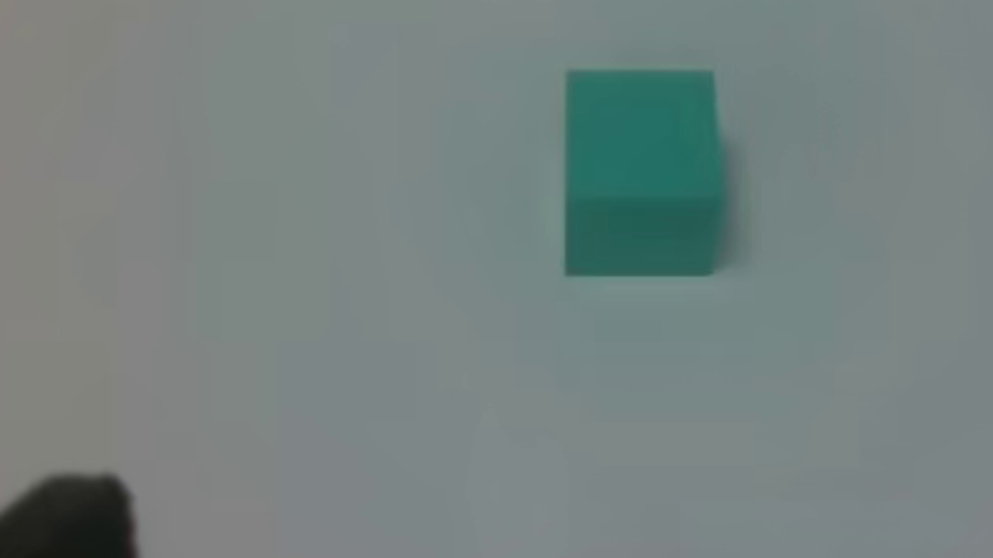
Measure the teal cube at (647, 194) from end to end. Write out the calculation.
Real span ≈ 5.4 cm
Edge pixels: (647, 70), (647, 275)
Span in the image = 275 - 70 = 205 px
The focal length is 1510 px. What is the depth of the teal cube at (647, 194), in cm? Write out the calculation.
Depth = focal length · real span / span in the image = 1510 · 5.4 / 205 = 39.8 cm
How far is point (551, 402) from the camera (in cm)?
38.4
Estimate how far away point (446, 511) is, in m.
0.365
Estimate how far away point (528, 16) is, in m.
0.463
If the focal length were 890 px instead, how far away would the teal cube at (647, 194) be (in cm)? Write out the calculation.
Depth = focal length · real span / span in the image = 890 · 5.4 / 205 = 23.4 cm
